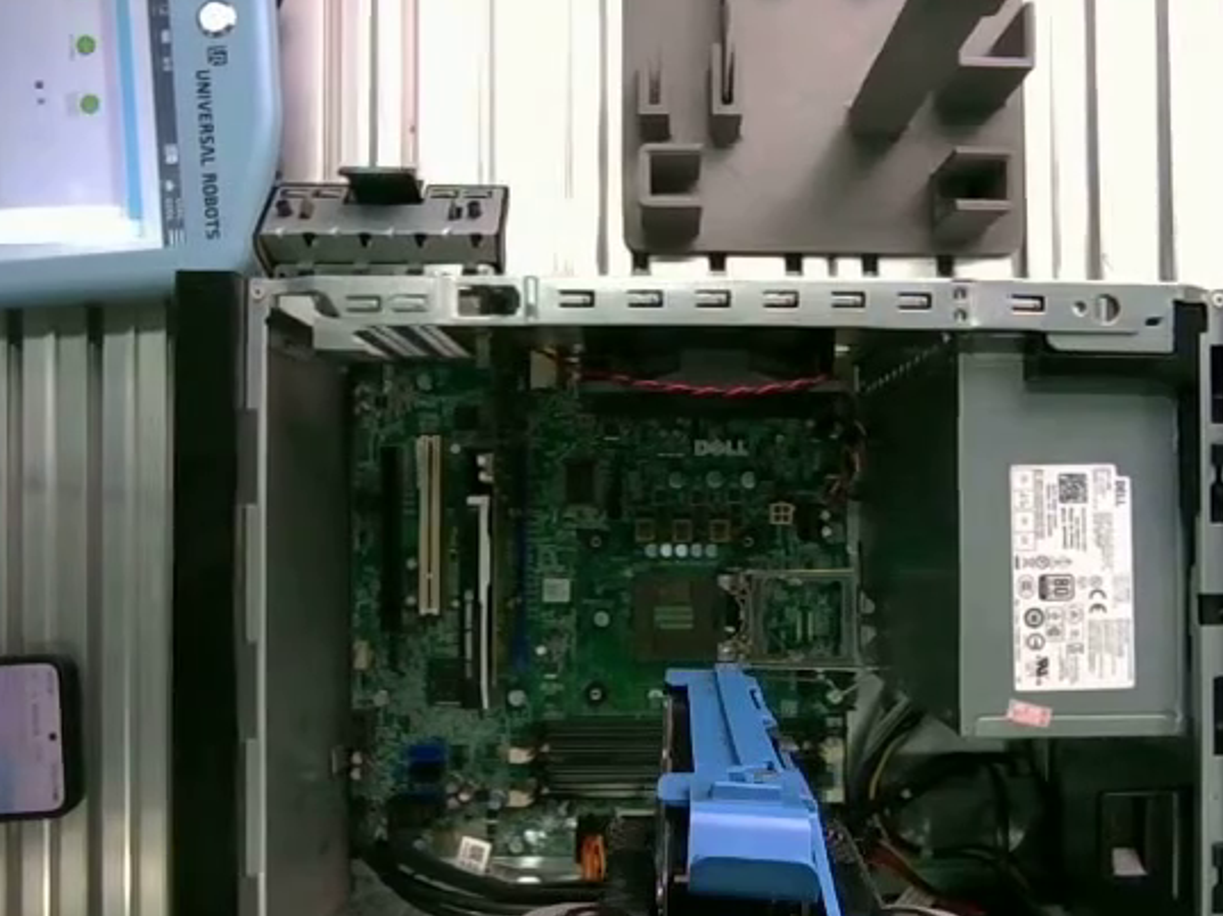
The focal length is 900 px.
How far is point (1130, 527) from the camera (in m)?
0.31
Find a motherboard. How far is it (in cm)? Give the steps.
Position in the image: (568, 536)
Endpoints: (355, 611), (860, 614)
Span in pixels = sqrt((860 - 355)^2 + (614 - 611)^2) = 505 px
Actual span: about 24.7 cm
Distance = focal length * actual span / span in pixels = 900 * 24.7 / 505 = 44.0 cm
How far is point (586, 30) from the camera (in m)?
0.46
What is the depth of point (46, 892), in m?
0.45
